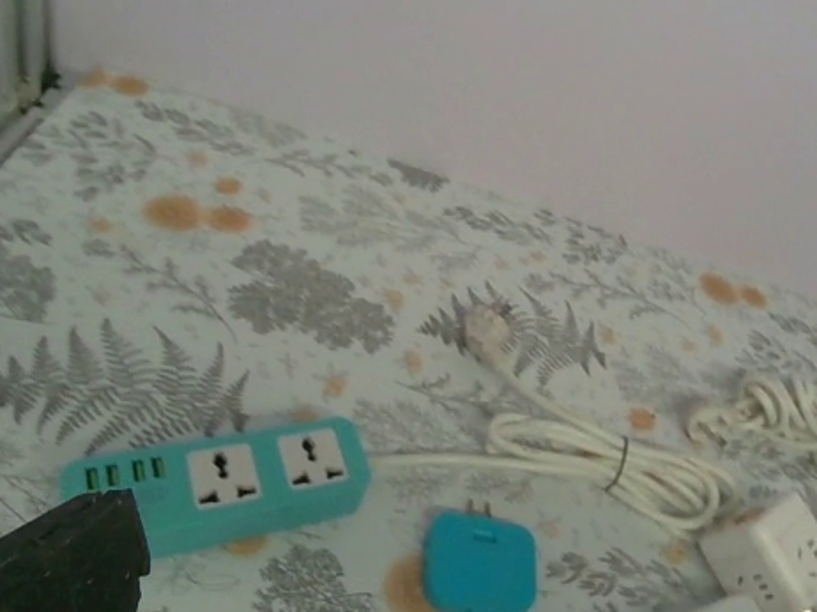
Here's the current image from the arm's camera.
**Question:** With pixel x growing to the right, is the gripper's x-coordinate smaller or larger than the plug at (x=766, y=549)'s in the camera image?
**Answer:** Smaller.

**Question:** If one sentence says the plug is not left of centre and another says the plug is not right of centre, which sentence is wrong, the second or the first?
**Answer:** The second.

